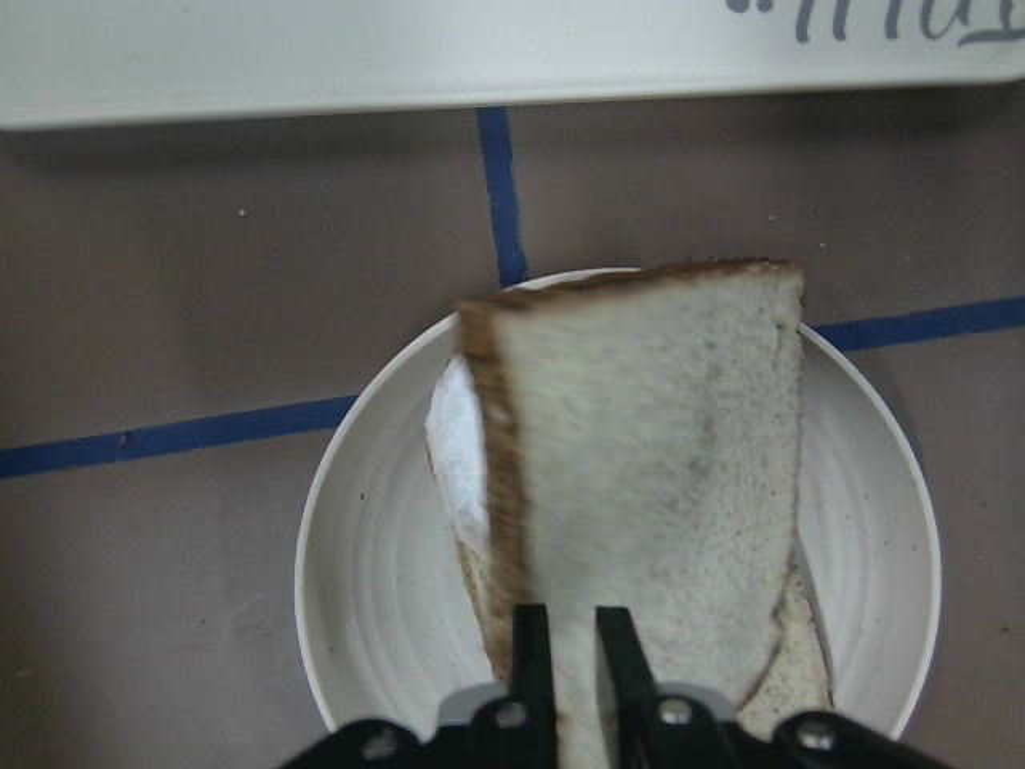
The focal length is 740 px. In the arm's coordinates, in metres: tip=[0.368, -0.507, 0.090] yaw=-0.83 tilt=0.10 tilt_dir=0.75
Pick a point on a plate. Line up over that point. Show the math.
Plate: pixel (389, 636)
Spot straight below the gripper: (562, 607)
Offset right in the image ≈ -0.055 m
Offset up in the image ≈ -0.024 m
Image right, in the arm's axes = (cos(yaw), sin(yaw)) = (cos(-0.83), sin(-0.83)) = (0.675, -0.738)
Image up, in the arm's axes = (-sin(yaw), cos(yaw)) = (0.738, 0.675)
Move = offset right × image right + offset up × image up = -0.055 × (0.675, -0.738) + (-0.024) × (0.738, 0.675) = (-0.055, 0.024) m
Goal = tip + move = (0.368, -0.507) + (-0.055, 0.024) = (0.313, -0.483) m
Distance to move = √((-0.055)² + 0.024²) = 0.060 m
Already lined up (within 0.02 m)? 0.060 ≥ 0.02, so no
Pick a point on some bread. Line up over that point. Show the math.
Bread: pixel (638, 393)
Spot straight below the gripper: (562, 607)
Offset right in the image ≈ 0.020 m
Offset up in the image ≈ 0.055 m
Image right, in the arm's axes = (cos(yaw), sin(yaw)) = (cos(-0.83), sin(-0.83)) = (0.675, -0.738)
Image up, in the arm's axes = (-sin(yaw), cos(yaw)) = (0.738, 0.675)
Move = offset right × image right + offset up × image up = 0.020 × (0.675, -0.738) + 0.055 × (0.738, 0.675) = (0.054, 0.022) m
Goal = tip + move = (0.368, -0.507) + (0.054, 0.022) = (0.422, -0.485) m
Distance to move = √(0.054² + 0.022²) = 0.058 m
Already lined up (within 0.02 m)? 0.058 ≥ 0.02, so no
